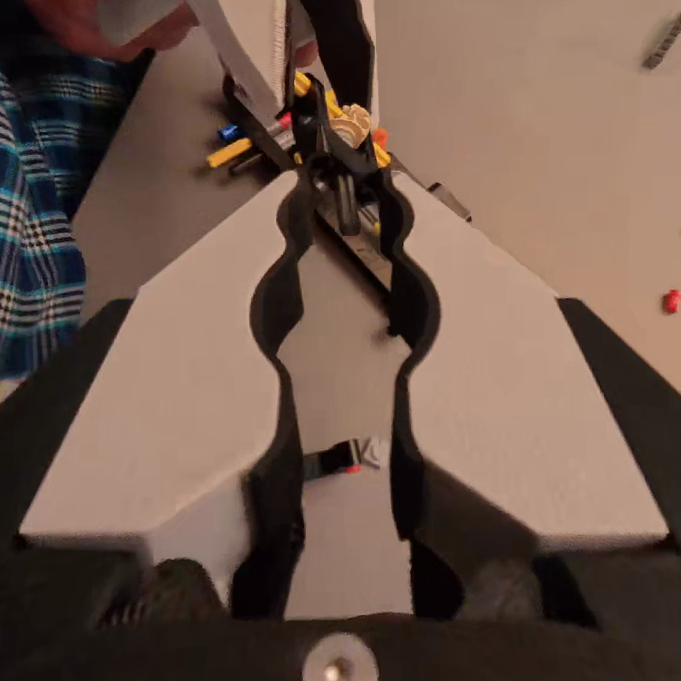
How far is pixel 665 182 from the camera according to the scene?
1.018ft

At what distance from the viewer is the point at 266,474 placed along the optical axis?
0.073 metres

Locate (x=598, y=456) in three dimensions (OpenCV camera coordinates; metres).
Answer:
(0.029, 0.012, 0.074)

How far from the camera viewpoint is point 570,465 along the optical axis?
0.240 ft

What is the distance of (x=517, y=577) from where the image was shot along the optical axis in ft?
0.209

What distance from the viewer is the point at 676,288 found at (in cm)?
28.4

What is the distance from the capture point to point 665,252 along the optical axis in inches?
11.66

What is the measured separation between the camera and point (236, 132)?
25.2cm

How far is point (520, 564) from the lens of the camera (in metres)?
0.068

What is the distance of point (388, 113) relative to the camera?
11.21 inches
